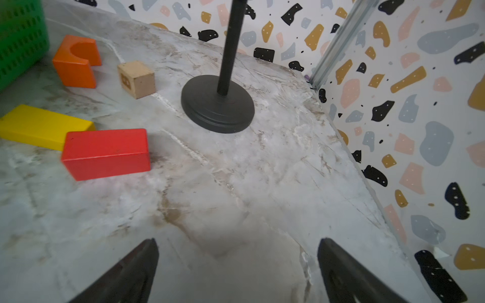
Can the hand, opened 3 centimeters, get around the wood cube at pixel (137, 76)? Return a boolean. False
